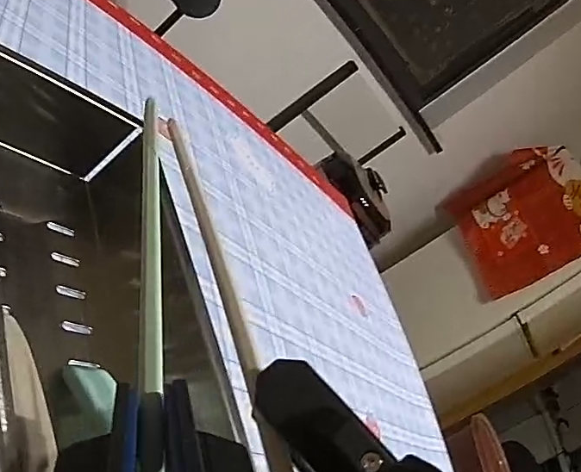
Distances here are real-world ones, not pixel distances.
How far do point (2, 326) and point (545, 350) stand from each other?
2107mm

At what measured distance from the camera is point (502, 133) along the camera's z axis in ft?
6.132

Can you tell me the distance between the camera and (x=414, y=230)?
215.5 centimetres

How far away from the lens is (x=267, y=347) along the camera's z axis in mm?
311

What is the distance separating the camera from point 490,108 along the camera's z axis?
1771 mm

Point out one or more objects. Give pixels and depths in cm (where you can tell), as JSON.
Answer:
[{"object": "steel utensil caddy", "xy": [60, 235], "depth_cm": 20.7}, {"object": "green chopstick", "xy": [154, 278]}, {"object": "cream spoon", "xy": [26, 381]}]

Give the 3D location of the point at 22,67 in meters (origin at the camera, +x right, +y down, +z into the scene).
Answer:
(-0.101, -0.069, 0.183)

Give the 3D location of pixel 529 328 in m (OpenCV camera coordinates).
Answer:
(0.841, 0.292, 1.683)

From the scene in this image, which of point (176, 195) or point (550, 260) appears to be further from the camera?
point (550, 260)

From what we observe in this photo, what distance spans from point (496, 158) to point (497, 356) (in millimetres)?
730

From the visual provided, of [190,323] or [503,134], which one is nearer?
[190,323]

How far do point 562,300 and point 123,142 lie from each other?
5.625 ft

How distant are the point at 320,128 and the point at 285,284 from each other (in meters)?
1.278

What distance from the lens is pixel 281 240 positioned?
0.436 metres

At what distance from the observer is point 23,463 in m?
0.094

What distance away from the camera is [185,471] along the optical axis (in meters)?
0.085

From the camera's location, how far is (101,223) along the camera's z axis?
234 millimetres

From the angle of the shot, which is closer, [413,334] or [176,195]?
[176,195]
